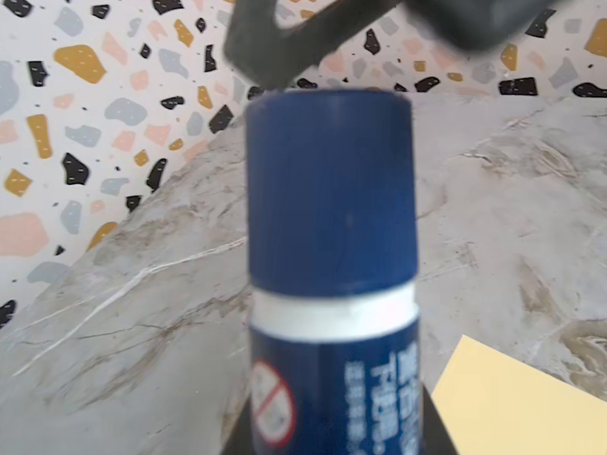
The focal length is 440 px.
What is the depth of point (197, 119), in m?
0.710
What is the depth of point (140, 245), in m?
0.533
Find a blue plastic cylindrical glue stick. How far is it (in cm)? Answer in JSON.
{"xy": [322, 432], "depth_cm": 5.5}
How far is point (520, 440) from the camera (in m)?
0.283
